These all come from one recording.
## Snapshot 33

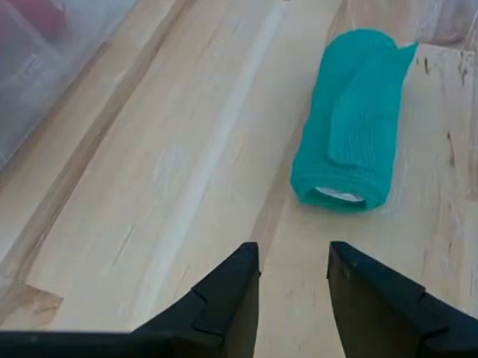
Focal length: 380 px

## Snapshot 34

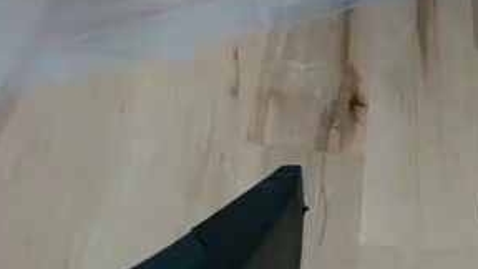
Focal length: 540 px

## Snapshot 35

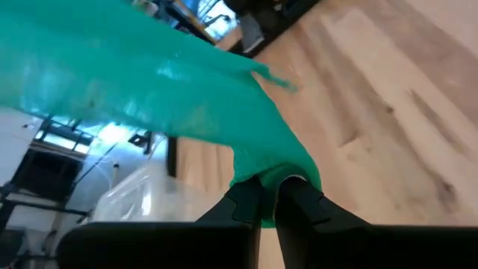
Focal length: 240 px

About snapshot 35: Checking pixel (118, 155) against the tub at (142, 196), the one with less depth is the tub at (142, 196).
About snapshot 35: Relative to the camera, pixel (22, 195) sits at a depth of 2913 mm.
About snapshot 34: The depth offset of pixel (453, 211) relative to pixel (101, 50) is -47 mm.
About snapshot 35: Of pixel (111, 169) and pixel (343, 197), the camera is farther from pixel (111, 169).
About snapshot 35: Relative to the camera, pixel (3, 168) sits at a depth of 3340 mm.
